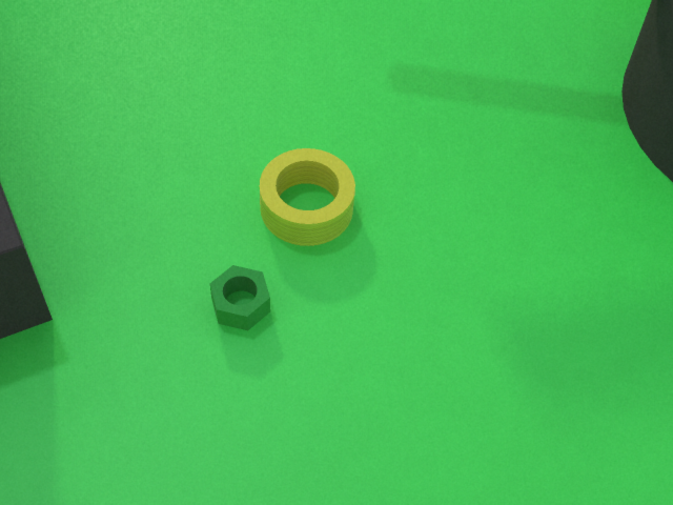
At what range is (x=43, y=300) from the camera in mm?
442

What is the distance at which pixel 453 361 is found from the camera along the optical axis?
454 millimetres

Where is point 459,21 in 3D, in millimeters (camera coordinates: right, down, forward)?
(75, -142, 586)

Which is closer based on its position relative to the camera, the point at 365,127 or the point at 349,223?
the point at 349,223

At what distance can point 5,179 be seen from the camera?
1.649ft

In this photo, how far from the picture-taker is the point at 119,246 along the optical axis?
482 mm

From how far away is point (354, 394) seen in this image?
443mm

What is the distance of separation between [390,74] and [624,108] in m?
0.137

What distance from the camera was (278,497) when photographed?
41.4 centimetres

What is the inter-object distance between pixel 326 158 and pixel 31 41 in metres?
0.195

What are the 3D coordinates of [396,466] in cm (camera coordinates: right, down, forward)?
(2.7, 9.5, 42.4)

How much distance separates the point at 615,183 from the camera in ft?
1.707

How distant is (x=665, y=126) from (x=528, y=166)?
0.246ft

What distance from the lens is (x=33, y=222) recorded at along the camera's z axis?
19.22 inches

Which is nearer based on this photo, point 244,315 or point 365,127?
point 244,315

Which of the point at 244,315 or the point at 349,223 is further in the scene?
the point at 349,223

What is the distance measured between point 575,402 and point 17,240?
259mm
